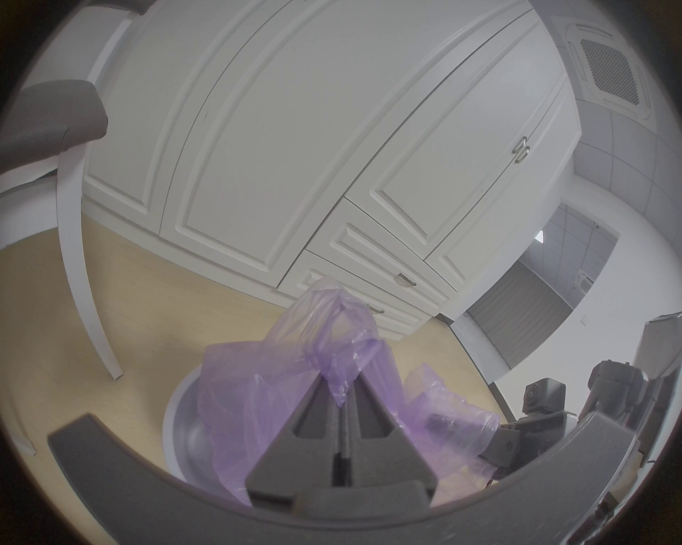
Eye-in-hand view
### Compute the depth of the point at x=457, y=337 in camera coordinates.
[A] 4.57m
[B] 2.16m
[B]

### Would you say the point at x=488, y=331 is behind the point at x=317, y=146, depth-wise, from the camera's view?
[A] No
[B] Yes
[B]

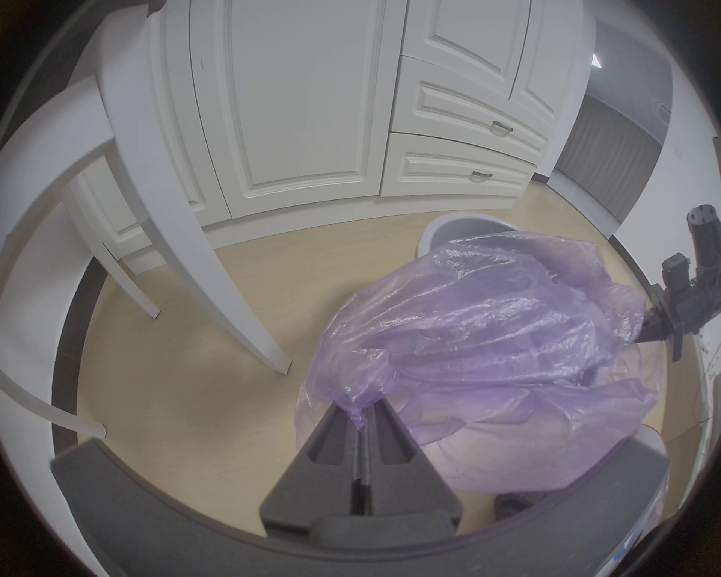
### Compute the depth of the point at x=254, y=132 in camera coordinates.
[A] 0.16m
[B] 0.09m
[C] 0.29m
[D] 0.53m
[C]

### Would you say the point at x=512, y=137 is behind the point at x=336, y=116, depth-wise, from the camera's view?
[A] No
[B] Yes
[B]

